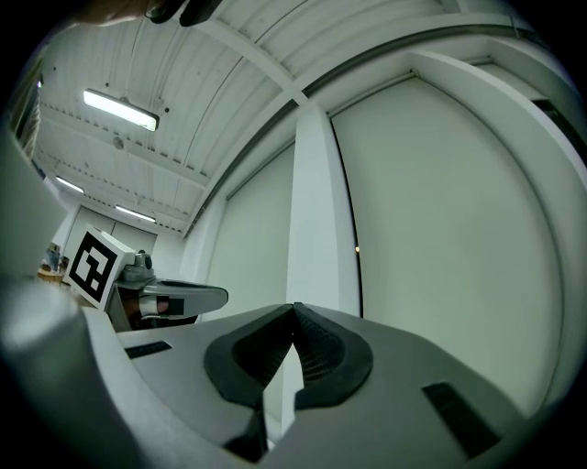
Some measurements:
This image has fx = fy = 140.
Q: distance between the point at [185, 230] and the white upright strip located at [312, 212]? No need to be exact. Answer in a sentence. The distance from the point at [185, 230] to the white upright strip located at [312, 212] is 4.45 m.
Q: distance between the point at [204, 158] and the point at [257, 144]? No need to be exact. Answer in a sentence. The distance from the point at [204, 158] to the point at [257, 144] is 0.94 m.
Q: distance between the point at [304, 202] and the point at [403, 129]? No need to be exact. Answer in a sentence. The distance from the point at [304, 202] to the point at [403, 129] is 0.63 m.
Q: distance between the point at [247, 234] and the point at [283, 201]? No need to be exact. Answer in a sentence. The distance from the point at [247, 234] to the point at [283, 201] is 0.44 m.
How much farther into the scene does the point at [185, 230] lie than the white upright strip located at [312, 212]? No need to be exact. Answer in a sentence. The distance from the camera to the point at [185, 230] minus the distance to the white upright strip located at [312, 212] comes out to 3.02 m.
When you look at this picture and think about how far things are from the camera, which would you say is nearer, the point at [247, 234] or the point at [204, 158]? Answer in a sentence. Looking at the point at [247, 234] and the point at [204, 158], what sits nearer the lens is the point at [247, 234].
Which is the more faraway one, the point at [257, 144] or the point at [403, 129]? Answer in a sentence. Of the pair the point at [257, 144] and the point at [403, 129], the one farther out is the point at [257, 144].
Give the range difference of the point at [283, 201] relative to the point at [304, 202]. No need to be exact. Answer in a sentence. Along the optical axis, the point at [283, 201] lies beyond the point at [304, 202] by 0.36 m.
